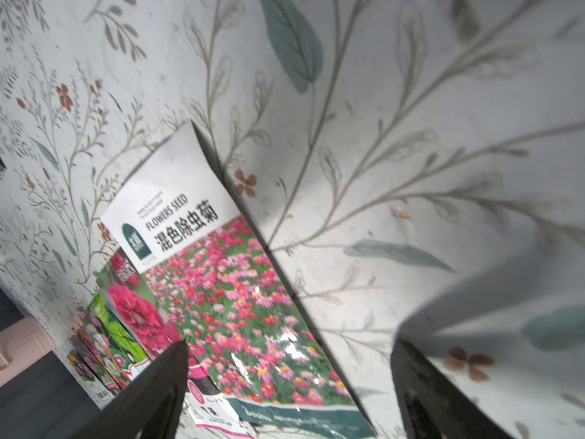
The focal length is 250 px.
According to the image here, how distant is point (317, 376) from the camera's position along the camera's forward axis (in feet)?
0.430

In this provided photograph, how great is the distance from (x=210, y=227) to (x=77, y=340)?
1.446ft

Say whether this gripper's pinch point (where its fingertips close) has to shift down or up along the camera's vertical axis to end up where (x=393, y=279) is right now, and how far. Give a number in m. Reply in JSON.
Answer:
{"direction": "up", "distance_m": 0.029}

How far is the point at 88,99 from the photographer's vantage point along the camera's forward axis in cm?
12.9

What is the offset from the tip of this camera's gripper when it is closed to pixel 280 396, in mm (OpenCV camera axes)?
(-8, 56, 62)

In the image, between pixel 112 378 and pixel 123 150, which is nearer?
pixel 123 150

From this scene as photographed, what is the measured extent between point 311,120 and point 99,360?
1.569 ft

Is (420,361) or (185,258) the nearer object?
(420,361)

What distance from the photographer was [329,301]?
4.20 inches

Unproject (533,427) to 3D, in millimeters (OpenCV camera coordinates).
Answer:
(83, 66, 85)

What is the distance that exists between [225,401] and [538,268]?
0.226m

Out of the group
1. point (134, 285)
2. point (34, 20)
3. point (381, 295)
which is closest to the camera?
point (381, 295)

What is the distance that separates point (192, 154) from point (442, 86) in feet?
0.306

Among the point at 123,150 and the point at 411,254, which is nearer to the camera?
the point at 411,254

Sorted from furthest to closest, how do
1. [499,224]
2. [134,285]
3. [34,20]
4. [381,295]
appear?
[134,285] > [34,20] > [381,295] > [499,224]

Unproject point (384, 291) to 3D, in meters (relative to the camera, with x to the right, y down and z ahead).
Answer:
(0.034, 0.025, 0.091)

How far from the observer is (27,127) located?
0.177m

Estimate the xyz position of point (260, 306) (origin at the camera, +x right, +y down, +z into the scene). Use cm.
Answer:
(-1.7, 4.3, 13.1)

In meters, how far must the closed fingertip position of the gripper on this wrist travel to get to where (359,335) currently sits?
0.030

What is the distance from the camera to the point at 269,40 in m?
0.074

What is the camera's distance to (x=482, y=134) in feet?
0.197

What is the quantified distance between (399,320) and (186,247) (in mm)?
113

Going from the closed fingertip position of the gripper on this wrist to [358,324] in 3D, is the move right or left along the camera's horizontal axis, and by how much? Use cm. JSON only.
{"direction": "right", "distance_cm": 2.7}

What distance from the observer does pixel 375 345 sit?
0.342ft

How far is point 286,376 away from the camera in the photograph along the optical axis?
0.479 feet

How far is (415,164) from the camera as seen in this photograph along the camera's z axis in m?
0.069
